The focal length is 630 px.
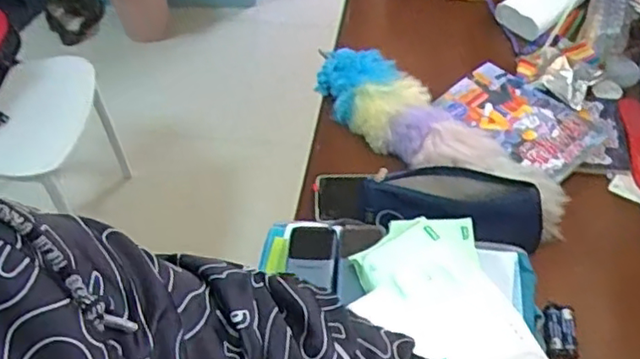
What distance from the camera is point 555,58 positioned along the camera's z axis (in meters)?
0.921

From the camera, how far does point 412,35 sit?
1.160 metres

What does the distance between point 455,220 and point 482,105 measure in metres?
0.258

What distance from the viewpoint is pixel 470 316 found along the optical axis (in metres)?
0.596

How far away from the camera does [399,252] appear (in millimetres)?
638

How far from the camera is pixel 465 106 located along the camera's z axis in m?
0.892

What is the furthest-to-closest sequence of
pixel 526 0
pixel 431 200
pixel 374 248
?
pixel 526 0
pixel 431 200
pixel 374 248

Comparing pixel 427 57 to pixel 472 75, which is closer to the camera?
pixel 472 75

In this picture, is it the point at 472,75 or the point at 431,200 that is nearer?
the point at 431,200

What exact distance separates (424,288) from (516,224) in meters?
0.167

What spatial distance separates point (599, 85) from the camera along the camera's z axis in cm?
91.0

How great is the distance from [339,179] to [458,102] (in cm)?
20.4

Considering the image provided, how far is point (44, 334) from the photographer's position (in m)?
0.210

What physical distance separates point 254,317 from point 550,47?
0.809 m

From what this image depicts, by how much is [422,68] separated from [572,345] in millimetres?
673

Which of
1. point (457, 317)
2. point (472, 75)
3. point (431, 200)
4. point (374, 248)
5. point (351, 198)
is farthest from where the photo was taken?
point (472, 75)

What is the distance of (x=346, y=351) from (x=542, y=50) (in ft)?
2.549

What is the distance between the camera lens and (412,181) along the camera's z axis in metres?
0.752

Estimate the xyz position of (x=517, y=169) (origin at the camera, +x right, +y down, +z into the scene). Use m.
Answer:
(0.253, -0.013, 0.805)

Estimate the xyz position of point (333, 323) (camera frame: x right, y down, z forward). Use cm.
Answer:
(0.7, 7.4, 32.5)

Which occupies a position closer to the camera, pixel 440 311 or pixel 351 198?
pixel 440 311

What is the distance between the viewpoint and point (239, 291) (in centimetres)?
29.8

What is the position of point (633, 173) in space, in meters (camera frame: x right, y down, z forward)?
(0.411, -0.008, 0.827)
